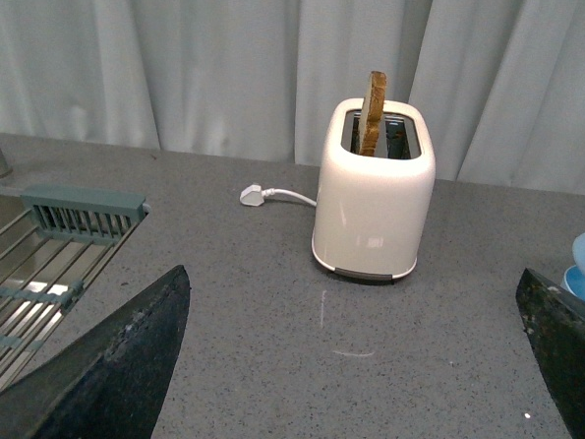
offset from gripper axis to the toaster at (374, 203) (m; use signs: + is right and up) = 0.05, -0.14
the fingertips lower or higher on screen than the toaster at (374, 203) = lower
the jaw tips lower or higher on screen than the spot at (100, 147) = lower
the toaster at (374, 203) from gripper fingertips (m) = 0.32
